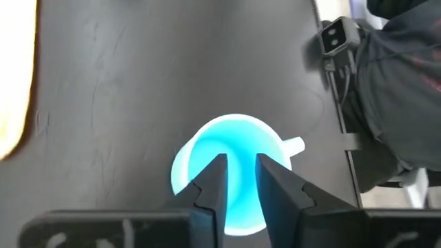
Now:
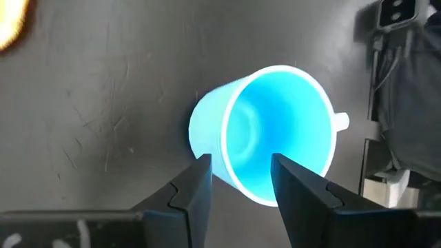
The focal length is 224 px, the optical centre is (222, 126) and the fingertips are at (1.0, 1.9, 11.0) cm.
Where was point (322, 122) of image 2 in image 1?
[273, 152]
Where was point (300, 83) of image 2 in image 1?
[246, 124]
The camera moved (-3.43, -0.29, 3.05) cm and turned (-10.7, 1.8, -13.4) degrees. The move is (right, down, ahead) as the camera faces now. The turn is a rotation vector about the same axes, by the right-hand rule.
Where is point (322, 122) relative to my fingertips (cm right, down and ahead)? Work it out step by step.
In image 1: (273, 152)
Lens distortion: small
Without the rotation = (273, 152) rotated by (10.7, -1.8, 13.4) degrees = (263, 121)
Disparity in x = 263 - 322 = -59 px
Pixels from centre = 263 - 222 = 41 px
Depth = (focal length × move right - pixels from centre × move ahead) / disparity = (224 × (-3.43) - 41 × 3.05) / (-59) = (-768.32 - 125.05) / (-59) = -893.37 / (-59) = 15.1 cm
Right of the camera = (x - centre x) × depth / focal length = (322 - 222) × 15.1 / 224 = 6.7 cm
Down from the camera = (y - centre y) × depth / focal length = (122 - 126) × 15.1 / 224 = -0.3 cm
Offset = (right, down, depth) - fingertips = (6.7, -0.3, 15.1) - (1.0, 1.9, 11.0) = (5.7, -2.2, 4.1) cm
Is that point where the fingertips would close? no
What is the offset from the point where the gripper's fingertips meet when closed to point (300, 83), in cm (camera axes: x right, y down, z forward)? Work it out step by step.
In image 1: (246, 124)
Lens distortion: small
Without the rotation = (246, 124) rotated by (10.7, -1.8, 13.4) degrees = (244, 87)
Disparity in x = 244 - 300 = -56 px
Pixels from centre = 244 - 222 = 22 px
Depth = (focal length × move right - pixels from centre × move ahead) / disparity = (224 × (-3.43) - 22 × 3.05) / (-56) = (-768.32 - 67.1) / (-56) = -835.42 / (-56) = 14.9 cm
Right of the camera = (x - centre x) × depth / focal length = (300 - 222) × 14.9 / 224 = 5.2 cm
Down from the camera = (y - centre y) × depth / focal length = (83 - 126) × 14.9 / 224 = -2.9 cm
Offset = (right, down, depth) - fingertips = (5.2, -2.9, 14.9) - (1.0, 1.9, 11.0) = (4.2, -4.8, 3.9) cm
Is that point where the fingertips would close? no
